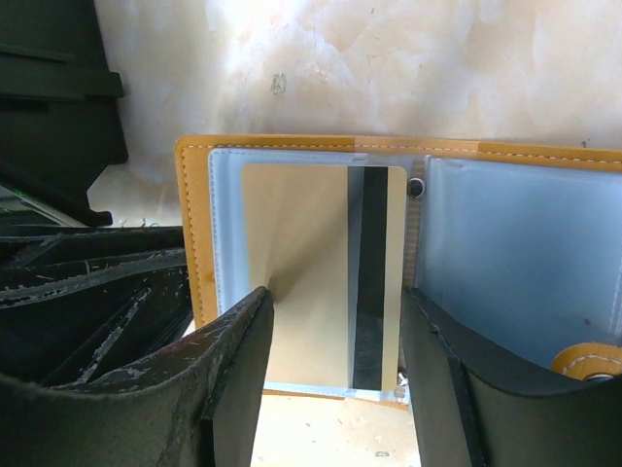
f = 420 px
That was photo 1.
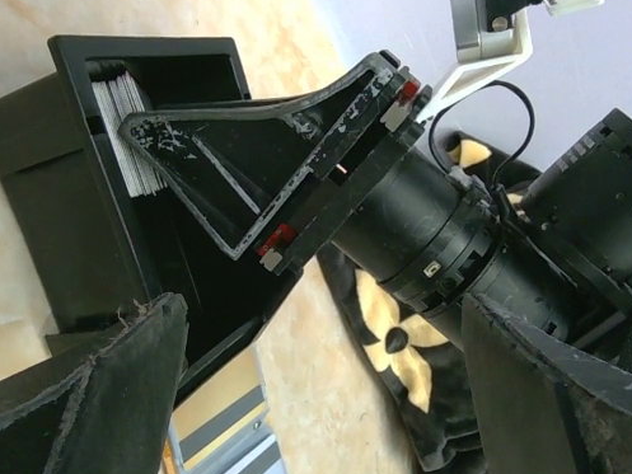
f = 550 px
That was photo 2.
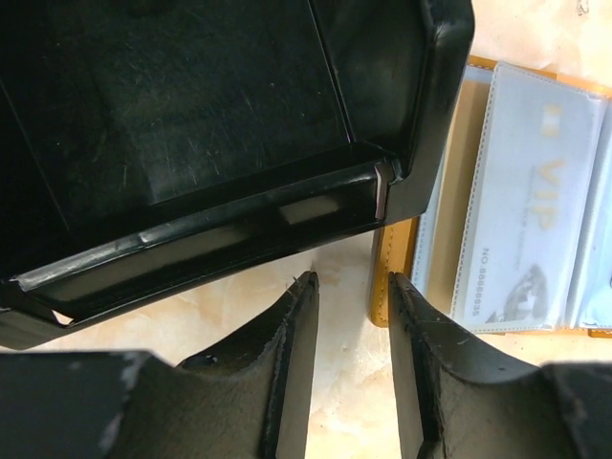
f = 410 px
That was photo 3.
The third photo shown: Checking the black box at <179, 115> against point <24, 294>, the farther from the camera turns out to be the black box at <179, 115>.
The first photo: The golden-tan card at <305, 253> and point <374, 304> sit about 29 mm from each other.
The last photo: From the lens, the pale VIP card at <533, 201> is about 146 mm away.
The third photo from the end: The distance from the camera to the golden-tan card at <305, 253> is 144 mm.
